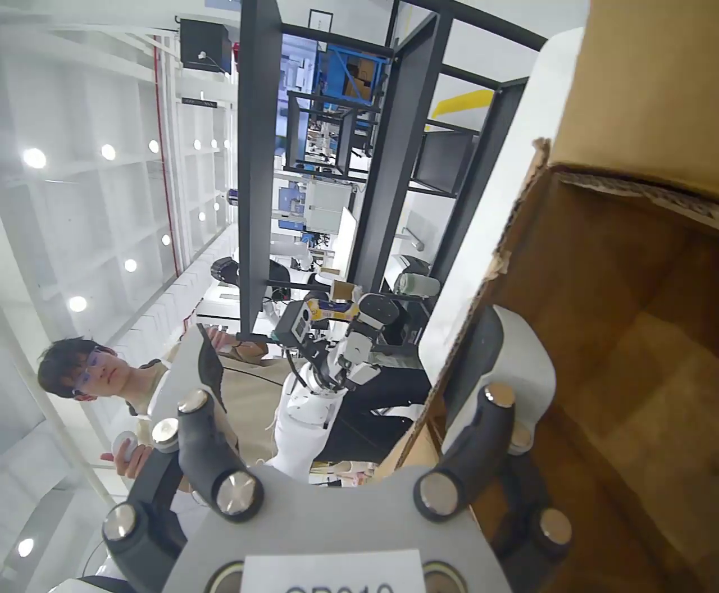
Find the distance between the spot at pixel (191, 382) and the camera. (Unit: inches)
3.3 inches
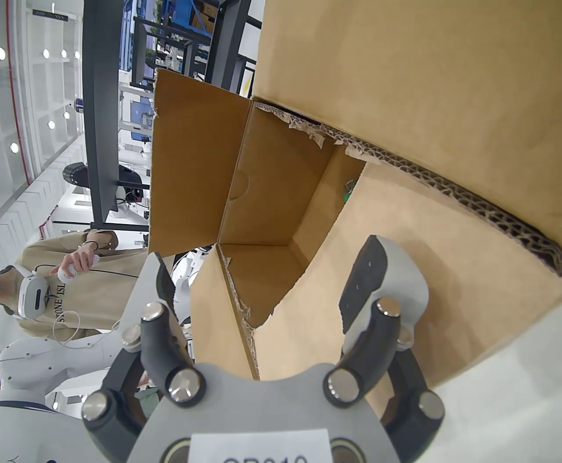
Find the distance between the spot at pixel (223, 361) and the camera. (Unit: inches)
10.0 inches
